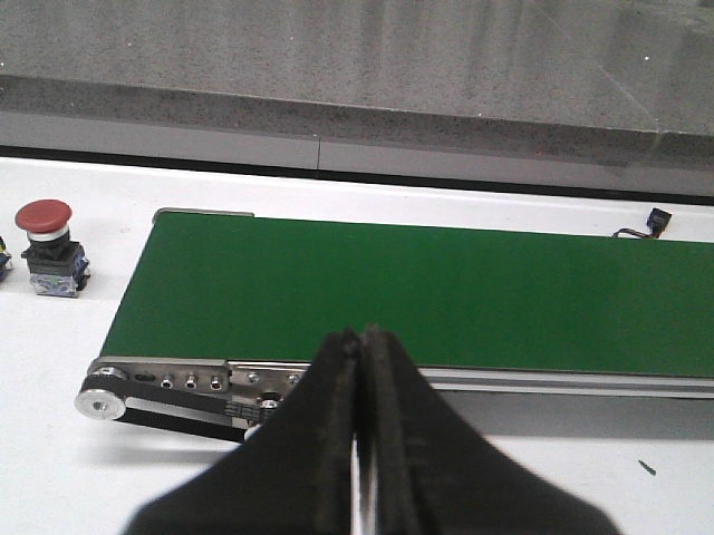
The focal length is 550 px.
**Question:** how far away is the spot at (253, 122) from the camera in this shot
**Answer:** 58.5 centimetres.

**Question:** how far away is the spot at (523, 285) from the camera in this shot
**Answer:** 41.8 centimetres.

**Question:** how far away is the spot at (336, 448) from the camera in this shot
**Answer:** 7.0 centimetres.

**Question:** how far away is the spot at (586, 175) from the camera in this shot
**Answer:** 65.5 centimetres.

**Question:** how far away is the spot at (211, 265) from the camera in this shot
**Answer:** 40.0 centimetres.

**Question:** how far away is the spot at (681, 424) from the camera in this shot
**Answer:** 41.8 centimetres.

